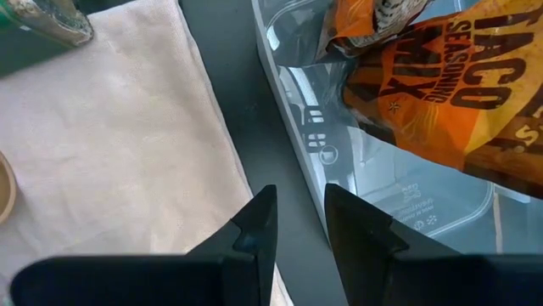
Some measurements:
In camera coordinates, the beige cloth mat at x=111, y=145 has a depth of 0.151m.
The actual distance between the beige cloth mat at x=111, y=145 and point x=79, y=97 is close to 0.029m.
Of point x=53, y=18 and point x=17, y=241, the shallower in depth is point x=53, y=18.
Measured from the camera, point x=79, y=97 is 0.143m away.
